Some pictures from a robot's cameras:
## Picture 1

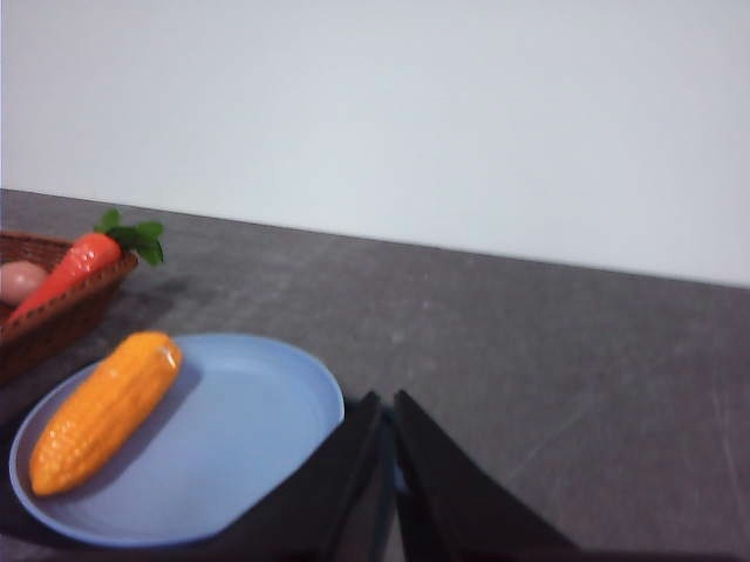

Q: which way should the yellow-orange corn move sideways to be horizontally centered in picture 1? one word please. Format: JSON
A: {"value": "right"}
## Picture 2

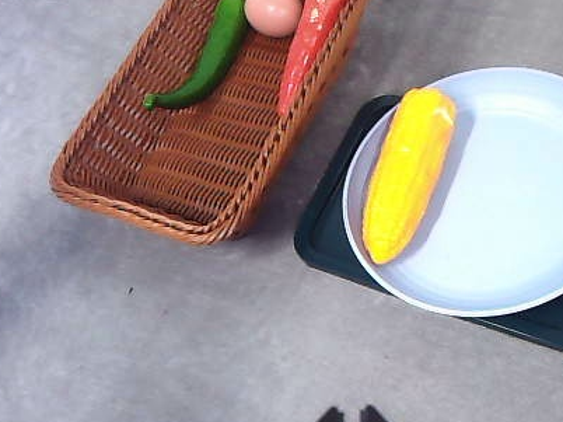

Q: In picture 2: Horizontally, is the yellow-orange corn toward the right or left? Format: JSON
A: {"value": "right"}
